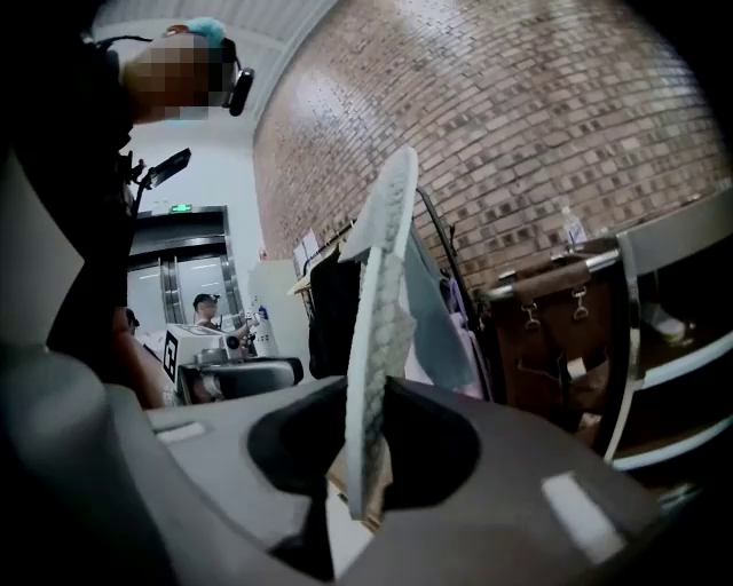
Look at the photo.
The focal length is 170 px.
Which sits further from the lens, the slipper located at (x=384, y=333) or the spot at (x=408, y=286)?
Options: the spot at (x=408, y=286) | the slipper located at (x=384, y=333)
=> the spot at (x=408, y=286)
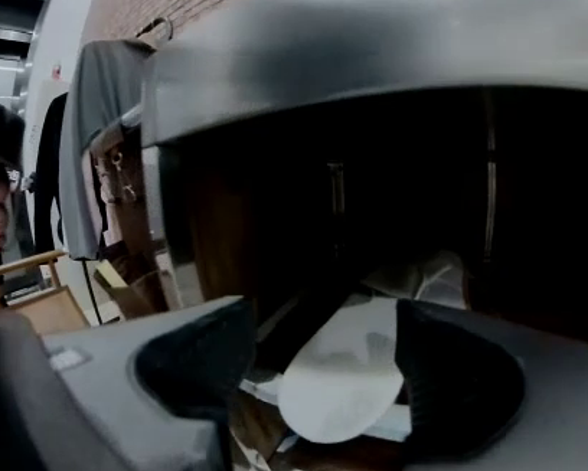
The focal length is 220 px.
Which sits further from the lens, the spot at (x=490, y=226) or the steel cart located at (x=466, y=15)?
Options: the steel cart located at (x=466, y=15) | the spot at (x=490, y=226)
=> the spot at (x=490, y=226)
